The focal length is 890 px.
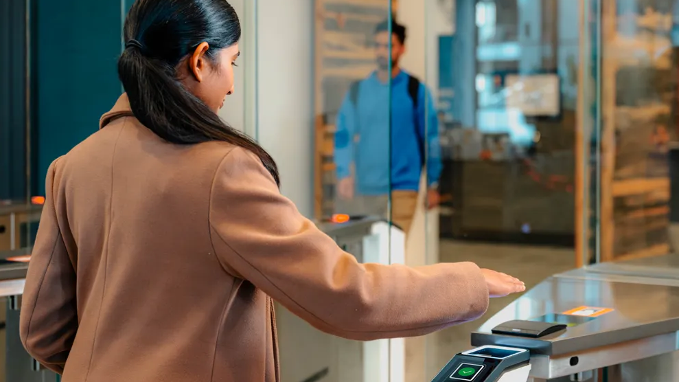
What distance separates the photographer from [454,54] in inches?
176

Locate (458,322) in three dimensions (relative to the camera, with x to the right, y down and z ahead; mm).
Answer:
(158, 174, 1175)

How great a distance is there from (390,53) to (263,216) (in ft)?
5.10

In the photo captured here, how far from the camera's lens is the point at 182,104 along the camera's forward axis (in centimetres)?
109

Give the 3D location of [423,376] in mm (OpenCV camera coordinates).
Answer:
(329, 720, 3460)

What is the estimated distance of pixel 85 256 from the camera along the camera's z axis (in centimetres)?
115

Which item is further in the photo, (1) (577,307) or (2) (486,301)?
(1) (577,307)

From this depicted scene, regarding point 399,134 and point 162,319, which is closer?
point 162,319

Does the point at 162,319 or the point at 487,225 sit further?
the point at 487,225

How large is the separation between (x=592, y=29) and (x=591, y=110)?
23 cm

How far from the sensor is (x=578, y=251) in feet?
13.8

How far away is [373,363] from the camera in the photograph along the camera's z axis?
112 inches

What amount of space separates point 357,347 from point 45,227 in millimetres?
1717

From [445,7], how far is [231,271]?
3644 millimetres

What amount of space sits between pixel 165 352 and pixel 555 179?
3344 millimetres

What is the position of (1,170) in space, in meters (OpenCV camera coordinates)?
(-1.28, -0.08, 3.37)

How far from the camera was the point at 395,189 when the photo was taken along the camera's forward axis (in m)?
3.75

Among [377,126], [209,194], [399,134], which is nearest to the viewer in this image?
[209,194]

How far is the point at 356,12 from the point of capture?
288 cm

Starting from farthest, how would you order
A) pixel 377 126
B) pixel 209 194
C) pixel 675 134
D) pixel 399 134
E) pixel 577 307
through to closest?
pixel 399 134, pixel 377 126, pixel 675 134, pixel 577 307, pixel 209 194

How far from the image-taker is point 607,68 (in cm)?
248

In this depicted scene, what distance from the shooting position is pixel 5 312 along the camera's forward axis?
2509 mm

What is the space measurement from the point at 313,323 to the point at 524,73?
3.37m
